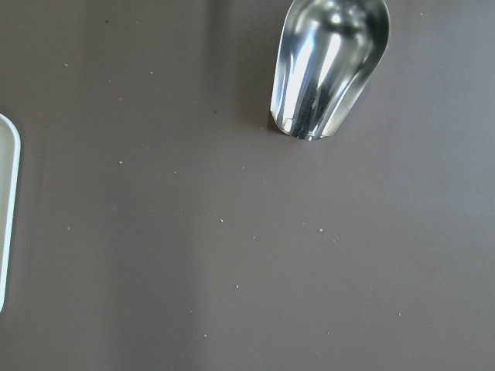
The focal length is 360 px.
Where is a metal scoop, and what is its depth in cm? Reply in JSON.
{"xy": [334, 40], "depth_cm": 34.2}
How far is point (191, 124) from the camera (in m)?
0.362
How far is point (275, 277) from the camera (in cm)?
36.5
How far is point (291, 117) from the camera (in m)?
0.350
